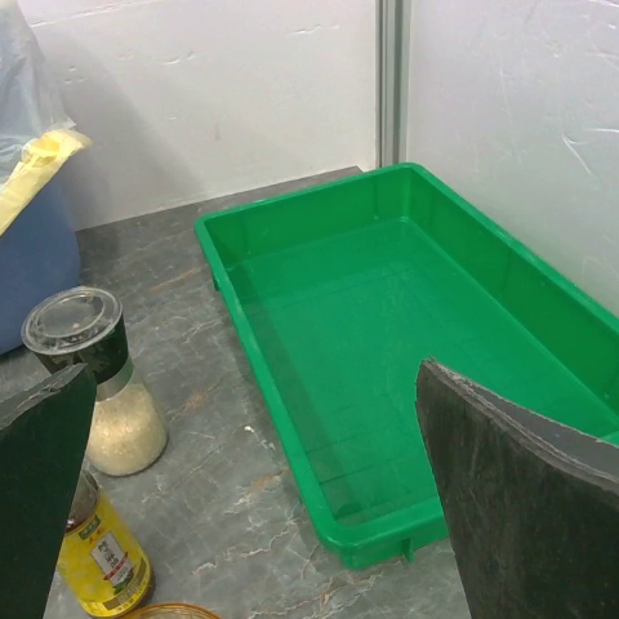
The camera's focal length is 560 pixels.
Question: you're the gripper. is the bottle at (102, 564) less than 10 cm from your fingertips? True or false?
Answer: False

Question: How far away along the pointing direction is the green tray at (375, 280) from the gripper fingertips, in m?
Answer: 0.284 m forward.

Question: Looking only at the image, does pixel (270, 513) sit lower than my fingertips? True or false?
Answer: True.

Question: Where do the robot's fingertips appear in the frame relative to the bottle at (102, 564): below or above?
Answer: In the frame, the robot's fingertips are above the bottle at (102, 564).

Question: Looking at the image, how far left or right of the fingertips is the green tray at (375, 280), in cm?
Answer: Best guess: 11.7 cm to the right.

